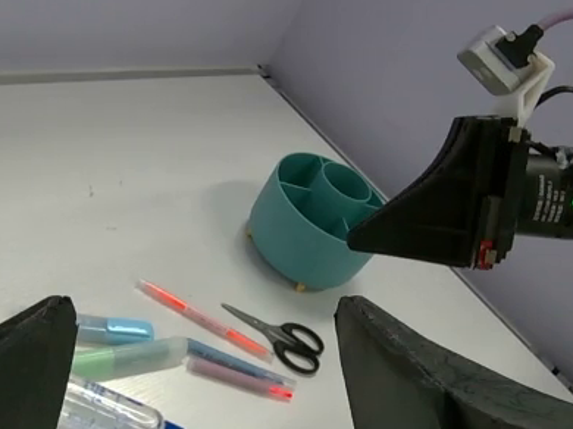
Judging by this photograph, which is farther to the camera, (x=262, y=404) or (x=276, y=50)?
(x=276, y=50)

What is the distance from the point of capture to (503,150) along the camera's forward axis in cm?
38.0

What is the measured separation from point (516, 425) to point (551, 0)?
83.0 cm

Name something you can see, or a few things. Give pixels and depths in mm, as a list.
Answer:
- teal cup [288,250]: 623 mm

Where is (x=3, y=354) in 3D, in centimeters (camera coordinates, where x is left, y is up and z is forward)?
(5.1, -2.5, 9.7)

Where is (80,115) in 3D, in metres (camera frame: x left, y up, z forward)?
(0.255, 0.122, 0.692)

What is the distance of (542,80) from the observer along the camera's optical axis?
38.6 centimetres

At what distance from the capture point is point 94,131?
683 millimetres

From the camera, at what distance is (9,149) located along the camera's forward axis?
0.590m

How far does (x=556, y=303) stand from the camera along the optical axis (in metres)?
0.843

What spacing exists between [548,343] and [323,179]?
0.467m

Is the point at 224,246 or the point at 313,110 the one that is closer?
the point at 224,246

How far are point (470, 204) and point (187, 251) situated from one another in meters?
0.323

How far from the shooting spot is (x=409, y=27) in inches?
35.56

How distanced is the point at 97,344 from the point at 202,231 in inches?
8.13

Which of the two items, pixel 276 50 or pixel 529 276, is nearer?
pixel 529 276

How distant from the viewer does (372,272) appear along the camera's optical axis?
76.0 centimetres

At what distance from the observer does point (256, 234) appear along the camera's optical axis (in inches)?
25.66
